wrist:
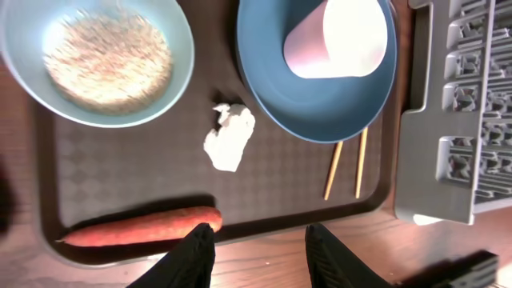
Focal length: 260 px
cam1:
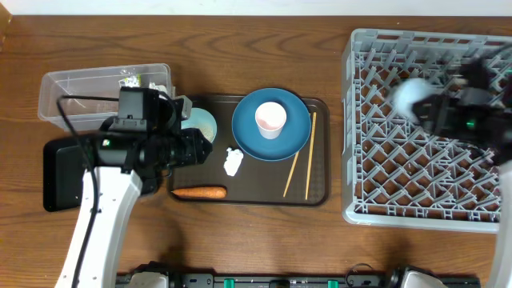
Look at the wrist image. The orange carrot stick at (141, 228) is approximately 1 in in width.
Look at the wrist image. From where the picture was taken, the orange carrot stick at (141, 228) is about 9 in away.
